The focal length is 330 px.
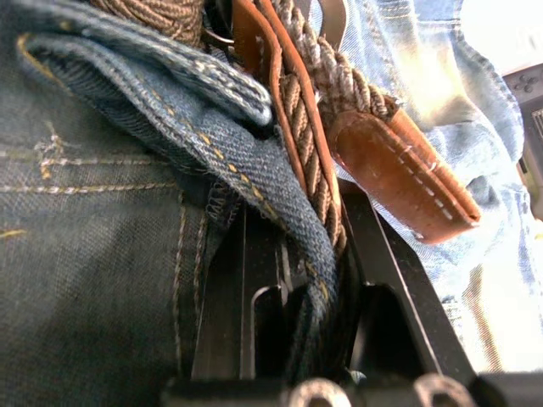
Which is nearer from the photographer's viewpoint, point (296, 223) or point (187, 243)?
point (296, 223)

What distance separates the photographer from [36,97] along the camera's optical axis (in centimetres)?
7.4

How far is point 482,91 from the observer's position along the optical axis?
270 millimetres

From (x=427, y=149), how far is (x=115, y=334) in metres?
0.082

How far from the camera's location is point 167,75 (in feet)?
0.221

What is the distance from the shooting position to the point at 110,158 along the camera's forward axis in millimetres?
83

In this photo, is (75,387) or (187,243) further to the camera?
(187,243)

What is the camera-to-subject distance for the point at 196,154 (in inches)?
2.58

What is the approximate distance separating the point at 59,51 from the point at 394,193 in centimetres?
7.9

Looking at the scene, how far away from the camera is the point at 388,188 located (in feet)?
0.269

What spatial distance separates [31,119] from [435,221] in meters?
0.098

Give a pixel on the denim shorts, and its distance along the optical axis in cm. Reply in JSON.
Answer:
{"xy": [101, 254], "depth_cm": 7.6}

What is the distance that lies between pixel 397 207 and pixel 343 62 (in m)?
0.038

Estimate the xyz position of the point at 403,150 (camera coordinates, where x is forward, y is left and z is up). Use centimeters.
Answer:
(7.5, -3.0, 1.1)

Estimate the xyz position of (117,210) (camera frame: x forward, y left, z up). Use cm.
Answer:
(8.1, 3.7, -0.3)

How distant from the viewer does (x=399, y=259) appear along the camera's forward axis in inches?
2.50

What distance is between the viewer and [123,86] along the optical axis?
0.062 meters
